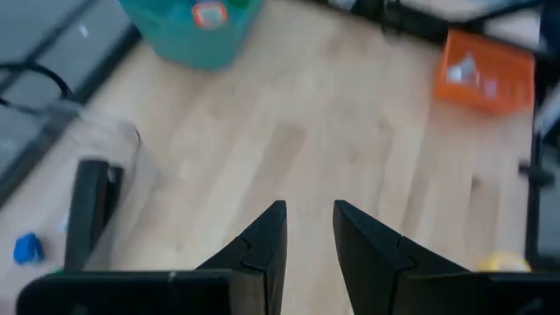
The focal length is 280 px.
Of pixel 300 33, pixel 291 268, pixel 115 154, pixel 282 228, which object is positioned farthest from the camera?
pixel 300 33

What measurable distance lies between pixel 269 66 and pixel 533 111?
503 millimetres

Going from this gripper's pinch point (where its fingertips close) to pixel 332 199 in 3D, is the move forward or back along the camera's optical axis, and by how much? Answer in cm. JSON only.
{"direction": "forward", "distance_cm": 32.3}

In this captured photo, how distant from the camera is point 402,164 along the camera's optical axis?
0.464m

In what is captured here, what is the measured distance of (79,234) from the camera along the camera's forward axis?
0.338m

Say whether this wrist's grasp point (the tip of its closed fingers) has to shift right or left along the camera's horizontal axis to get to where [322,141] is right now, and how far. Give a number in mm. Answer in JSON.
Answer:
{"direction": "right", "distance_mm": 56}

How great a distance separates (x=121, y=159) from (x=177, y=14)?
31.0 centimetres

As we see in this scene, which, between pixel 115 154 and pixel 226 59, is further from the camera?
pixel 226 59

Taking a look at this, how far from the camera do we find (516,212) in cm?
44.6

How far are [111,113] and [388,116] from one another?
0.470 m

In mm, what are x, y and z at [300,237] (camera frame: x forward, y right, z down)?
(407, 26, 111)

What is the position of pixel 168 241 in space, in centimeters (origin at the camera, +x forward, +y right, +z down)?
(39.2, -15.8, 11.3)

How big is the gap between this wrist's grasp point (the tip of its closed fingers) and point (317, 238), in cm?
31.6

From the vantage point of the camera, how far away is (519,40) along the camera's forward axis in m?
0.578

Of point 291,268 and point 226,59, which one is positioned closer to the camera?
point 291,268

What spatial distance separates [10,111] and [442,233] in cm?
69.7

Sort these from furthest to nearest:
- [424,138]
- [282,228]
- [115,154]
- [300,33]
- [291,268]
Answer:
[300,33] → [424,138] → [115,154] → [291,268] → [282,228]

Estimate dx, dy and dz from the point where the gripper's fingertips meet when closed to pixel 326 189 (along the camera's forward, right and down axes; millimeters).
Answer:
(328, 58, 26)

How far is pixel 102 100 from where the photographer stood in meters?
0.471

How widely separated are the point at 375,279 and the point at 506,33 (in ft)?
2.442

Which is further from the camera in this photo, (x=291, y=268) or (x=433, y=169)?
(x=433, y=169)

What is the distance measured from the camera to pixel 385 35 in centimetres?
57.3

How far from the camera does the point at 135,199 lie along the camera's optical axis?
410 millimetres

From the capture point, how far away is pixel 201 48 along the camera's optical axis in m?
0.441

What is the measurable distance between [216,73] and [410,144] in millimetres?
361

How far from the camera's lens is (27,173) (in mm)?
411

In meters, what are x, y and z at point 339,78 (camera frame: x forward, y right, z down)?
(0.523, 0.106, -0.152)
